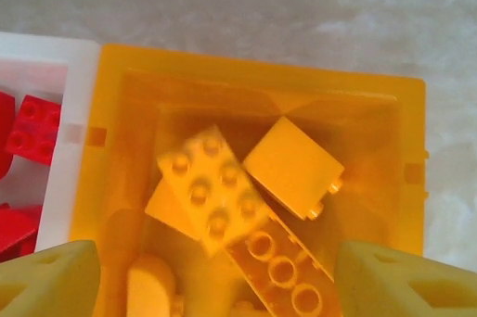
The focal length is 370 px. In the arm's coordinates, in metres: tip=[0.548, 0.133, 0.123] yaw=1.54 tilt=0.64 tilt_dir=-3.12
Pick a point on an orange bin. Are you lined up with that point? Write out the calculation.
Orange bin: at (262, 66)
Where the gripper would land if lowered straight down: (222, 230)
Gap right in the image ~ 0.016 m
Gap up in the image ~ 0.062 m
Image right, in the arm's axes = (cos(yaw), sin(yaw)) = (cos(1.54), sin(1.54)) = (0.031, 1.000)
Image up, in the arm's axes = (-sin(yaw), cos(yaw)) = (-1.000, 0.031)
Move = gap right * image right + gap up * image up = 0.016 * (0.031, 1.000) + 0.062 * (-1.000, 0.031) = (-0.062, 0.018) m
Target = tip + move = (0.548, 0.133) + (-0.062, 0.018) = (0.486, 0.151) m
Length of the move = sqrt((-0.062)**2 + 0.018**2) = 0.065 m
Lined up (within 0.02 m)? 0.065 >= 0.02, so no
